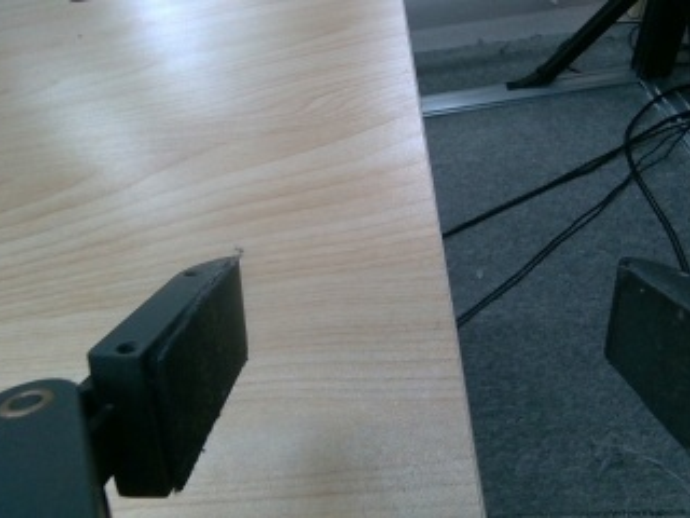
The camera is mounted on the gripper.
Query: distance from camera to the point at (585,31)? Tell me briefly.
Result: It's 114.2 cm away.
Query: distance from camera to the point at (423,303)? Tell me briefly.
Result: It's 13.9 cm away.
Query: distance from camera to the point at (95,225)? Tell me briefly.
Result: It's 20.0 cm away.
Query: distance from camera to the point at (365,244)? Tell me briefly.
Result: It's 16.0 cm away.
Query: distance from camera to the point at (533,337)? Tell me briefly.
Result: It's 82.4 cm away.
